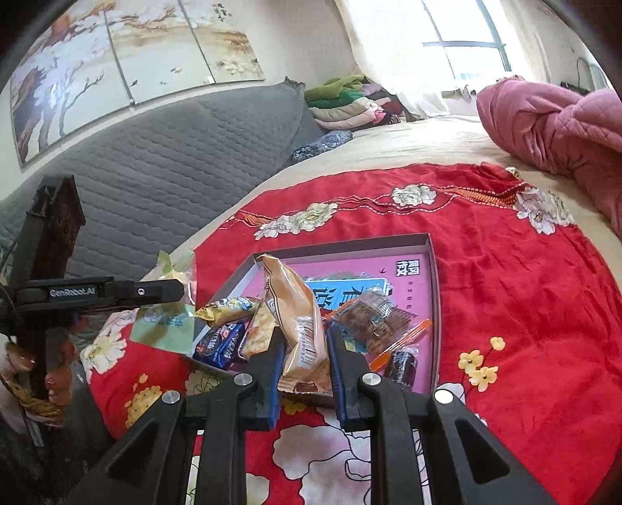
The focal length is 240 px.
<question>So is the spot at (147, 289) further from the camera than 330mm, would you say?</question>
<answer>No</answer>
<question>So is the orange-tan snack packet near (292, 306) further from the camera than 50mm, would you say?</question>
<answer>Yes</answer>
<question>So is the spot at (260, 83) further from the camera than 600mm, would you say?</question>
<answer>Yes</answer>
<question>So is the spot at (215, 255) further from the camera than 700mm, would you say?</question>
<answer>No</answer>
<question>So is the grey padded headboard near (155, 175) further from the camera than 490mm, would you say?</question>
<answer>Yes</answer>
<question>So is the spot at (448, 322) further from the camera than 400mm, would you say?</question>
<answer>No</answer>
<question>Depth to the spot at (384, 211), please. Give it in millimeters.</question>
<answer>It's about 418mm away.</answer>
